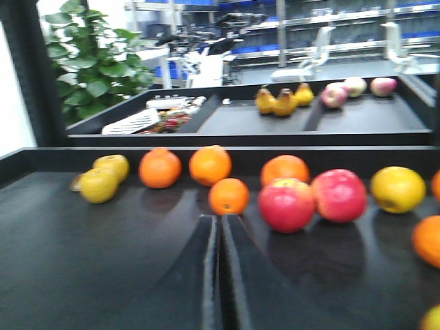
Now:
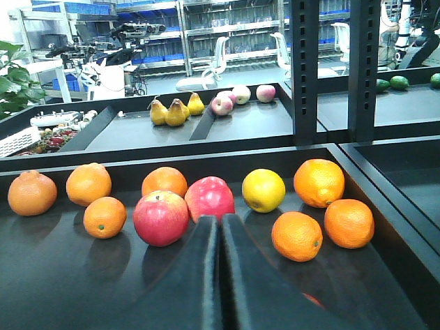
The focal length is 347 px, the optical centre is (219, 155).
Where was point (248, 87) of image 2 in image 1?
[363, 79]
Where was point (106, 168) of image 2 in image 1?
[227, 151]
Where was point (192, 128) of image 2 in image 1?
[300, 119]
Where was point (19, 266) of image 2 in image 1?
[153, 232]
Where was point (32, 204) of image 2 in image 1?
[160, 177]
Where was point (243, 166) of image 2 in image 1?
[371, 162]
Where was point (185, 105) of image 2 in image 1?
[293, 95]
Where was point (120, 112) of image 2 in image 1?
[226, 100]
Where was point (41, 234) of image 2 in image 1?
[168, 206]
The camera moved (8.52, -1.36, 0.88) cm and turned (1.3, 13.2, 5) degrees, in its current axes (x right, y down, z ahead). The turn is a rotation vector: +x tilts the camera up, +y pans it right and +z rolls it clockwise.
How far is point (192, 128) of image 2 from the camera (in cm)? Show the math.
In image 1: (300, 119)
Lens distortion: small
Without the rotation = (300, 119) rotated by (-1.3, -13.2, -5) degrees = (216, 124)
Disparity in x = 216 - 192 = 24 px
Pixels from centre = 216 - 219 = -3 px
Depth = (focal length * move right - pixels from centre * move ahead) / disparity = (347 * 8.52 - (-3) * 0.88) / 24 = (2956.44 - (-2.64)) / 24 = 2959.08 / 24 = 123.3 cm
